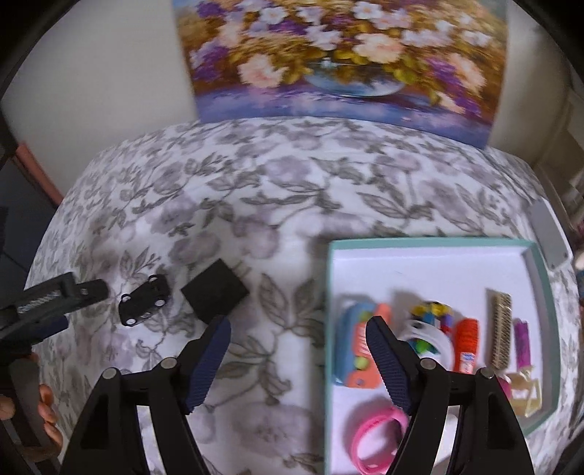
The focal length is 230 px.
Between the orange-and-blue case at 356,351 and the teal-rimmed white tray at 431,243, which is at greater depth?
the teal-rimmed white tray
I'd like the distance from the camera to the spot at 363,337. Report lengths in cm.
about 15.9 centimetres
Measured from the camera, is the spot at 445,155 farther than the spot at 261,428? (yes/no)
yes
